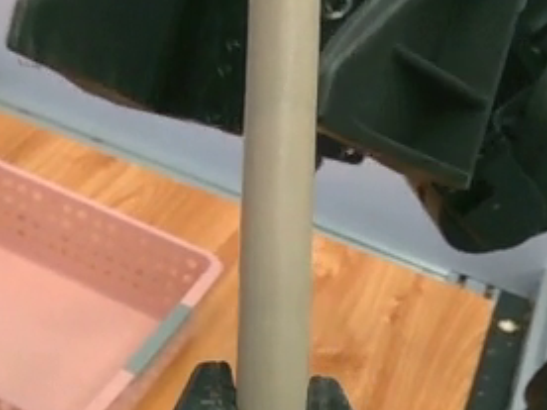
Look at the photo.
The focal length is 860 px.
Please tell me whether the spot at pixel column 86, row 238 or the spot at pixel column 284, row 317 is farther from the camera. That's the spot at pixel column 86, row 238.
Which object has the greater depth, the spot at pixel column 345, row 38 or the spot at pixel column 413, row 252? the spot at pixel column 413, row 252
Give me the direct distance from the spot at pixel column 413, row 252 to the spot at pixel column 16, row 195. Around 43.1 cm, point to point.
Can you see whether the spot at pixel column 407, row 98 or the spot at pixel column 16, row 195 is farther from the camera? The spot at pixel column 16, row 195 is deeper.
